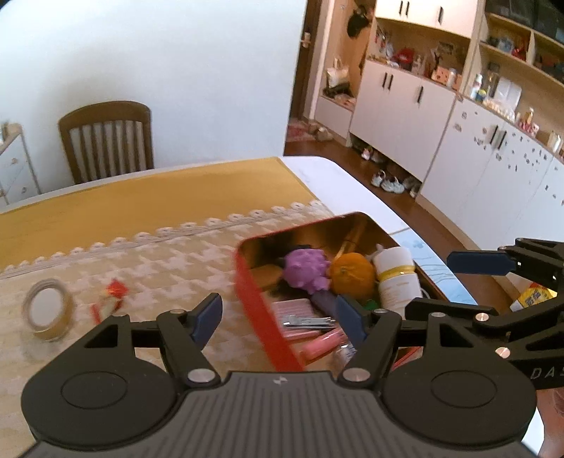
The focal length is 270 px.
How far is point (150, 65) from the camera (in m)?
0.79
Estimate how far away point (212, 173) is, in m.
0.47
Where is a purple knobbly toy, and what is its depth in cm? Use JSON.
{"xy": [306, 269], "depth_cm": 26.9}
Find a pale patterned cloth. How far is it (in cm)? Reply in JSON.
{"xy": [148, 260], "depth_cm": 30.5}
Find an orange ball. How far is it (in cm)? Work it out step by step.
Location: (352, 275)
Edge pixels: (329, 277), (377, 276)
Size in pixels = sqrt((377 - 329)^2 + (277 - 276)^2) = 48 px
Real size ≈ 5.2 cm
Distance from the camera = focal length * real size / size in pixels = 270 * 5.2 / 48 = 29.2 cm
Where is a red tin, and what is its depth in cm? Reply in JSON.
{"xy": [262, 310], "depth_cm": 22.0}
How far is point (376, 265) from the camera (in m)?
0.27
